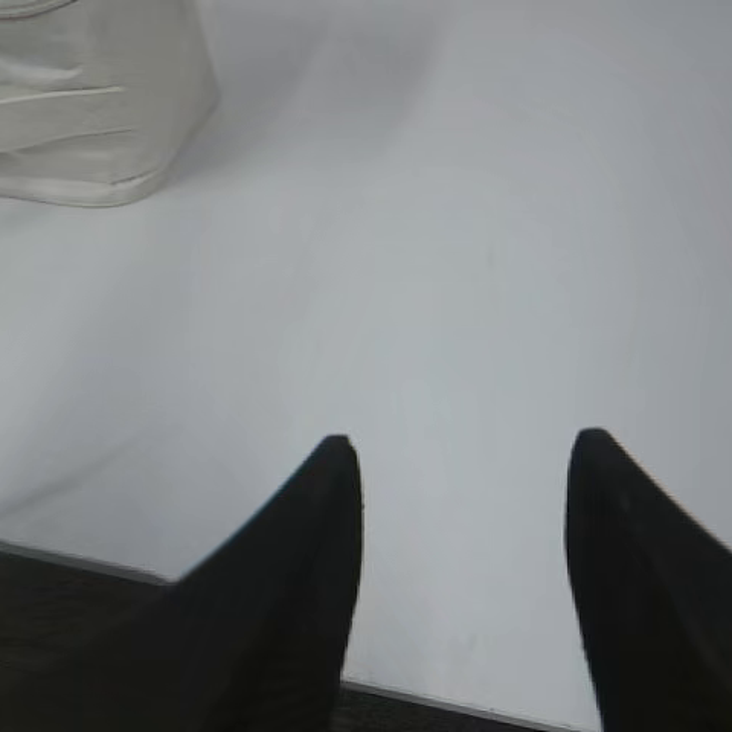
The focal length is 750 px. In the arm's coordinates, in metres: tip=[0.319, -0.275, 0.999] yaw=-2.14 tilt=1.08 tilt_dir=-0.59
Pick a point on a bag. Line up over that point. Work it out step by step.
Bag: pixel (92, 115)
Going straight down, the gripper lands at: (441, 729)
Error right in the image ≈ -0.172 m
Error up in the image ≈ 0.257 m
Image right, in the arm's axes = (cos(yaw), sin(yaw)) = (cos(-2.14), sin(-2.14)) = (-0.539, -0.842)
Image up, in the arm's axes = (-sin(yaw), cos(yaw)) = (0.842, -0.539)
Move = error right · image right + error up · image up = -0.172 · (-0.539, -0.842) + 0.257 · (0.842, -0.539) = (0.309, 0.006) m
Goal = tip + move = (0.319, -0.275) + (0.309, 0.006) = (0.628, -0.269) m
Length of the move = √(0.309² + 0.006²) = 0.309 m
Already lined up (within 0.02 m)? 0.309 ≥ 0.02, so no
